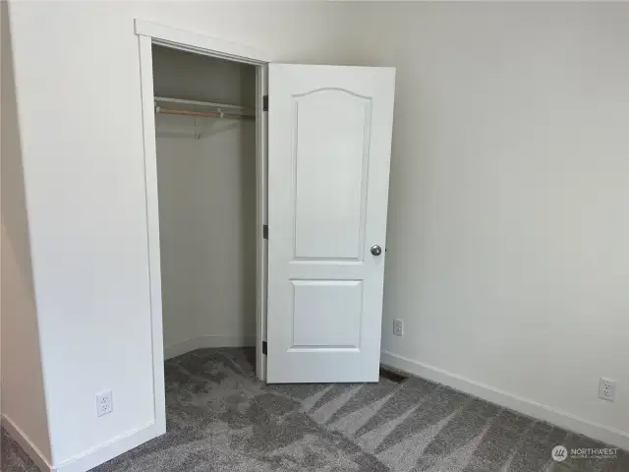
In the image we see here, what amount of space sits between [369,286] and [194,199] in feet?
4.62

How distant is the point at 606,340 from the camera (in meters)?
2.41

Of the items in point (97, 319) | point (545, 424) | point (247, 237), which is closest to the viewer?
point (97, 319)

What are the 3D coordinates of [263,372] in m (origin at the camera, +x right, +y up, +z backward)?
(-0.33, -0.88, -3.05)

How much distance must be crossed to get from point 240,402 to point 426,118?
206 centimetres

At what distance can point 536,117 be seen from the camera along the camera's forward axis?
2.51 metres

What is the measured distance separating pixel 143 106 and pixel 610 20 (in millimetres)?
2234

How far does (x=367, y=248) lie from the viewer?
9.57 ft

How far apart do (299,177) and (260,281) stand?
0.70 meters

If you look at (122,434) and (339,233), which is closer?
(122,434)

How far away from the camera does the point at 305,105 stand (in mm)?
2738

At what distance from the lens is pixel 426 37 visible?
9.39 feet

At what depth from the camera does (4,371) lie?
2.41 metres

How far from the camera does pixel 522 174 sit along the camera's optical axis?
2592mm

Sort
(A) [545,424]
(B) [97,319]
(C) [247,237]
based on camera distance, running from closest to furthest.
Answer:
(B) [97,319]
(A) [545,424]
(C) [247,237]

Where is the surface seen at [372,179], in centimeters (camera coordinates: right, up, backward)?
(35, 34, -284)

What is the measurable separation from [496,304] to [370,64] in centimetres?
172

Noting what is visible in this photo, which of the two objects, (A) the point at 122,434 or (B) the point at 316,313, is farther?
(B) the point at 316,313

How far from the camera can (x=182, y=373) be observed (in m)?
3.15

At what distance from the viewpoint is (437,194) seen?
2947 millimetres

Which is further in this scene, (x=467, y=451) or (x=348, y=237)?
(x=348, y=237)

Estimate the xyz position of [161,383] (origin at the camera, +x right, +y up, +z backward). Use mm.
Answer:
(-790, -760, -2441)

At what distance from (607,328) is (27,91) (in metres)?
2.85
